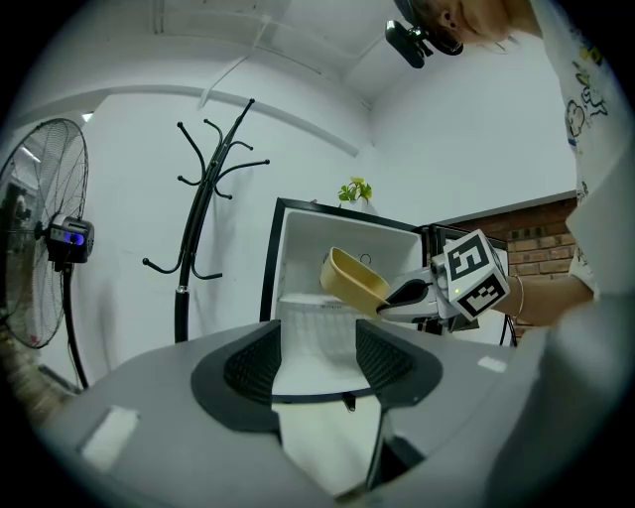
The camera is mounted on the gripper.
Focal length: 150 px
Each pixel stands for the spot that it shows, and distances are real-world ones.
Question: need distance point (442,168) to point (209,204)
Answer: 1299mm

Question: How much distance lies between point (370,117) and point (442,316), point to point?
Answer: 1964mm

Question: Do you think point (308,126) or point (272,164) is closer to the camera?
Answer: Point (272,164)

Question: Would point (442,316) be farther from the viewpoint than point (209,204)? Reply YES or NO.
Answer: NO

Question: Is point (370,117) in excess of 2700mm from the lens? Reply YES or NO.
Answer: NO

